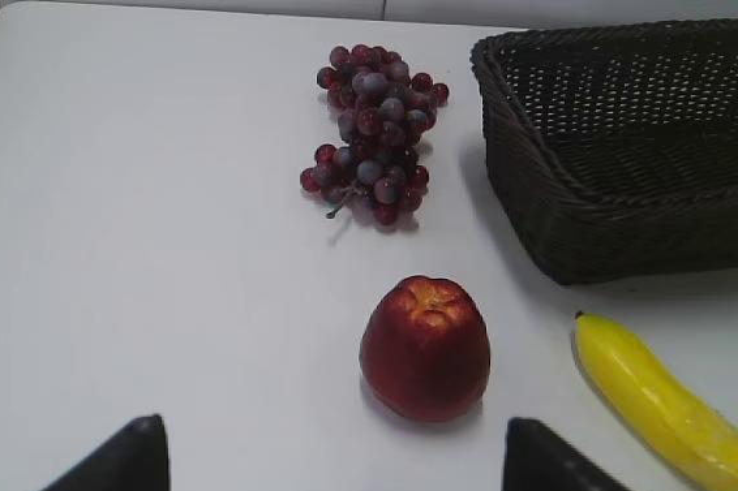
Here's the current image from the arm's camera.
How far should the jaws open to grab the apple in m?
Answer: 0.072 m
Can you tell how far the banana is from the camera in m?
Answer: 0.361 m
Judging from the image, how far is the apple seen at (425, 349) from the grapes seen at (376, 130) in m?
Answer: 0.200 m
